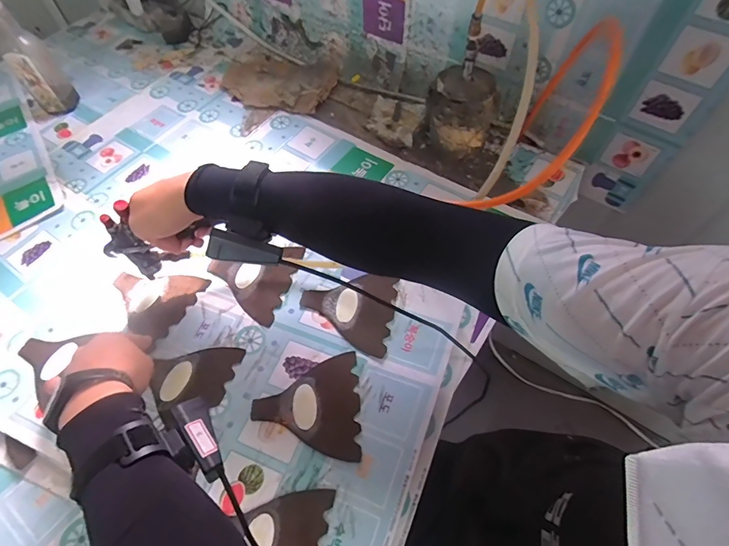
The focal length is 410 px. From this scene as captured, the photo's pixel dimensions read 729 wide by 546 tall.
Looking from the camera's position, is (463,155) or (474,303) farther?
(463,155)

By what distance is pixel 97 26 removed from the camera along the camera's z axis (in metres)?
0.91

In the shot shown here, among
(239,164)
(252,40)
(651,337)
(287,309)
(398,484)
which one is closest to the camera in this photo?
(651,337)

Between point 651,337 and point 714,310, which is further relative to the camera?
point 651,337

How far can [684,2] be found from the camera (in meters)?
0.43

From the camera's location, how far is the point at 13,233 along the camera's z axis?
2.054 ft

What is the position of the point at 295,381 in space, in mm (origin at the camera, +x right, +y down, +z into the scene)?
(-83, 130, 488)

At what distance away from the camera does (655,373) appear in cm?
23.6

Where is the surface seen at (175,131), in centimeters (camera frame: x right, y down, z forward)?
(-34.1, -25.5, 73.4)

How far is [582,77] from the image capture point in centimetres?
54.8

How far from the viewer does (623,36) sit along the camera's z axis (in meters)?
0.49

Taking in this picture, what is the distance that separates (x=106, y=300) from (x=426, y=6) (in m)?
0.62

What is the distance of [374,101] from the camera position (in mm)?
731

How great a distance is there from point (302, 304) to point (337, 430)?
0.17m

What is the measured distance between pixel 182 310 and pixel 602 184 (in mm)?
665

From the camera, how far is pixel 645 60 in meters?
0.49

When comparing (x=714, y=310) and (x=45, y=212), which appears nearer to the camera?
(x=714, y=310)

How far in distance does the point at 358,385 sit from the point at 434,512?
0.28 meters

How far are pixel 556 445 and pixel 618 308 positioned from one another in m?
0.43

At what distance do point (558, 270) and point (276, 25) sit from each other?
2.521 ft

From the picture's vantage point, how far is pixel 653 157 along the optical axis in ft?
1.91

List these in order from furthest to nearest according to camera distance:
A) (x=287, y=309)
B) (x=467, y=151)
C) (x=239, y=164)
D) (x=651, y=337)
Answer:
(x=239, y=164), (x=467, y=151), (x=287, y=309), (x=651, y=337)

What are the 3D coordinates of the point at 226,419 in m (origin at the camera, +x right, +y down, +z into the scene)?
(-0.159, 0.169, 0.469)
